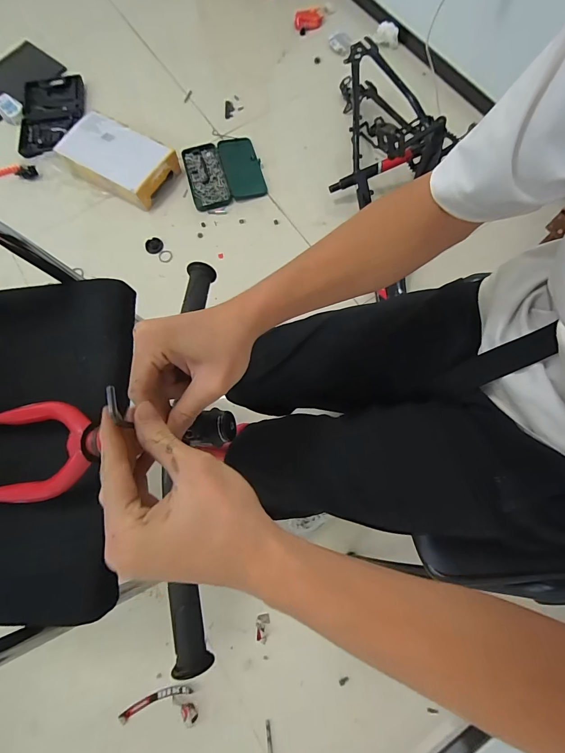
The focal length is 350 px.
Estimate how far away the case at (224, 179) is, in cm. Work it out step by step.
Endpoints: (187, 180), (260, 161)
Physical size ≈ 25.2 cm
Size in the image = √((260 − 187)² + (180 − 161)²) = 75 px
Depth = focal length × physical size / size in the image = 350 × 25.2 / 75 = 117.6 cm
